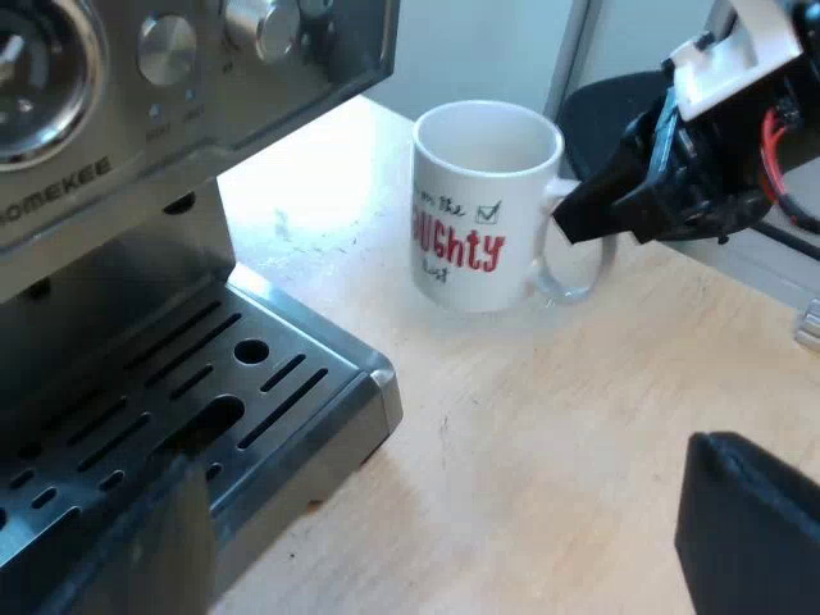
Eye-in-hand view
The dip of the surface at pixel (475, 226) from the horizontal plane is 87 deg.
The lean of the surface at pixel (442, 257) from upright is 6 deg.
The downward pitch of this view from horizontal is 45 deg.
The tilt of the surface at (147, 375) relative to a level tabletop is 4 deg.
